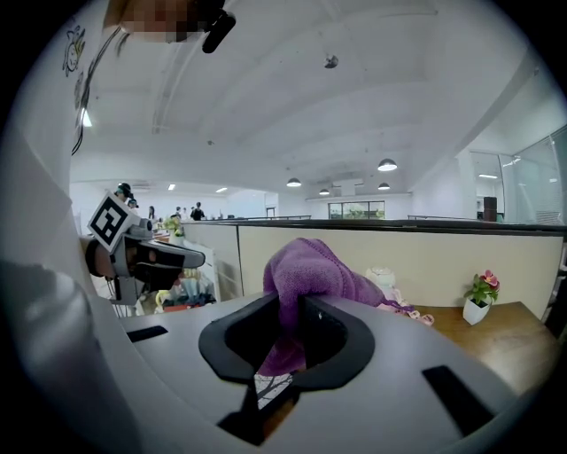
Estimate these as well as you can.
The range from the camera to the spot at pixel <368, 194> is 5.27 metres.
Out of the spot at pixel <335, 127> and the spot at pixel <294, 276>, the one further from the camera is the spot at pixel <335, 127>.
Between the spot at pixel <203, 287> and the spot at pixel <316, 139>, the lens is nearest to the spot at pixel <203, 287>.
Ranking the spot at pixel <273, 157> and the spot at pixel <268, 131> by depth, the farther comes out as the spot at pixel <273, 157>.
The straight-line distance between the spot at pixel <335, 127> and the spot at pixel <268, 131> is 1.80 metres.
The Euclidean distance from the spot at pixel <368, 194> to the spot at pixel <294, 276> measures 6.33 metres.
